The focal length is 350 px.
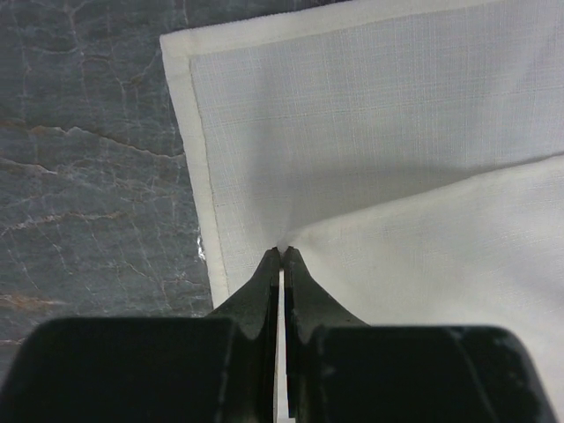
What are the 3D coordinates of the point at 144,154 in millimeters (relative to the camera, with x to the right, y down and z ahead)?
(-66, -27, 160)

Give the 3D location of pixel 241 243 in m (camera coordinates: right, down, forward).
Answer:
(-0.024, 0.016, 0.181)

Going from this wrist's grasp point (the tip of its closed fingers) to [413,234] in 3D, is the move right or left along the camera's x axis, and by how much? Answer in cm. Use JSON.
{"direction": "right", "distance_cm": 6.9}

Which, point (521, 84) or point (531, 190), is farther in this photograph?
point (531, 190)

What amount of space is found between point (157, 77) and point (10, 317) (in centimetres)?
16.8

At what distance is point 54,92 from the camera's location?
0.485ft

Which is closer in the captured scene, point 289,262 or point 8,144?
point 289,262

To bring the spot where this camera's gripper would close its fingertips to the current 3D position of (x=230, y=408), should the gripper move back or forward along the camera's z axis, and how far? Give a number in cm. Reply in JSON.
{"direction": "back", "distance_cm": 11.3}

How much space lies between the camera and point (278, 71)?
0.481ft

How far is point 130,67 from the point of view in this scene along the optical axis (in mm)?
145

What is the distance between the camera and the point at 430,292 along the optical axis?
0.648 ft

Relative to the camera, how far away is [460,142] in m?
0.160

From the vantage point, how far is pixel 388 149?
161 millimetres

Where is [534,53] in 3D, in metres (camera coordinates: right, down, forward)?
(0.105, -0.068, 0.145)

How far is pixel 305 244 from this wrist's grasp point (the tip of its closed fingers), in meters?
0.035

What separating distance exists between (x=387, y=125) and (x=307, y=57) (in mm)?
46

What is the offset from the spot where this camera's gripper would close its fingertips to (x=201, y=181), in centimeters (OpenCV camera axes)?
(-4.0, -3.3, 1.7)

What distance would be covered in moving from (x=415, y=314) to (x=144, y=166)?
0.171 metres

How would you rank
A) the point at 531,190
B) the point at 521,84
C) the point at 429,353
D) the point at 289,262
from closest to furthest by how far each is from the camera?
the point at 429,353, the point at 289,262, the point at 521,84, the point at 531,190

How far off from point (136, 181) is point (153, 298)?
70 millimetres

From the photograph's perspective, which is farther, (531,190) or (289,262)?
(531,190)

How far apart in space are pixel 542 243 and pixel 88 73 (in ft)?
0.781

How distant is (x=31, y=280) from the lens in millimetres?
189

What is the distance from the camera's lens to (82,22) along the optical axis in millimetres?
137

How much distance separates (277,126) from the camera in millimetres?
156

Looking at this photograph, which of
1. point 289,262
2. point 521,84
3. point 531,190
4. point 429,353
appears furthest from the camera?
point 531,190

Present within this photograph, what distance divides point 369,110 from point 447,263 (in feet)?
0.320
